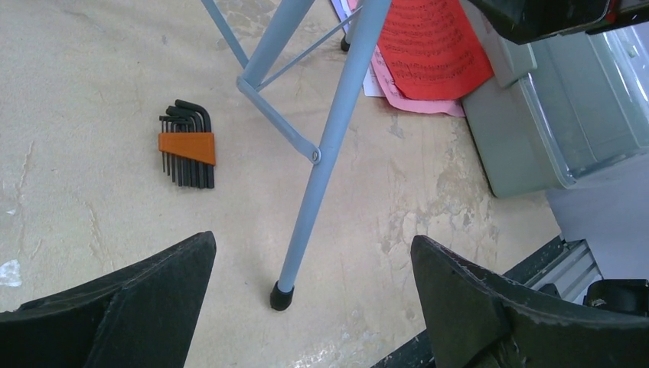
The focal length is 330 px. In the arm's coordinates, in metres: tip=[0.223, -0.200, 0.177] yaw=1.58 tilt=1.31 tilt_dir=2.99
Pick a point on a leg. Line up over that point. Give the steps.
Leg: at (304, 215)
Spot straight below the gripper: (217, 284)
Offset right in the picture: about 0.032 m
Offset up in the picture: about 0.040 m
Picture right, in the arm's axes = (cos(yaw), sin(yaw)) = (cos(1.58), sin(1.58)) = (-0.009, 1.000)
Picture up, in the arm's axes = (-sin(yaw), cos(yaw)) = (-1.000, -0.009)
Move = offset right * picture right + offset up * picture up = 0.032 * (-0.009, 1.000) + 0.040 * (-1.000, -0.009) = (-0.040, 0.032) m
Goal = tip + move = (0.223, -0.200) + (-0.040, 0.032) = (0.183, -0.168) m
Length of the move = sqrt((-0.040)^2 + 0.032^2) = 0.051 m
Already lined up (within 0.02 m)? 0.051 >= 0.02, so no
